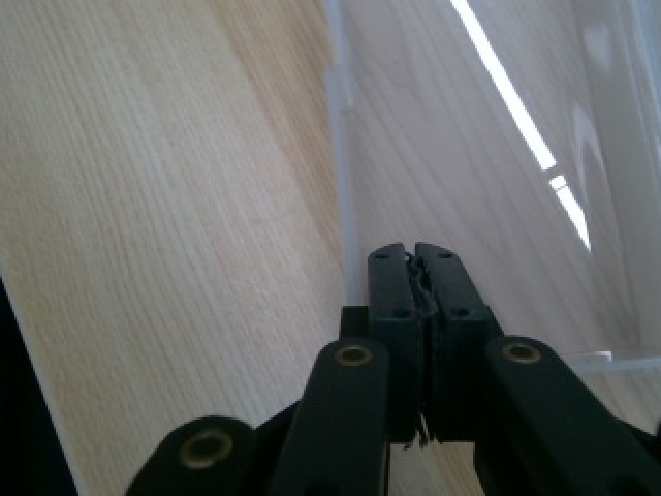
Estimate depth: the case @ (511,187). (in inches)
4.4
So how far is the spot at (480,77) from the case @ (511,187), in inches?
1.2
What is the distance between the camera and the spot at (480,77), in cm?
11.8
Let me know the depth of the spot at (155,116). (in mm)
129
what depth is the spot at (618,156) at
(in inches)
4.3
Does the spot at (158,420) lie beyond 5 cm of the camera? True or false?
True.
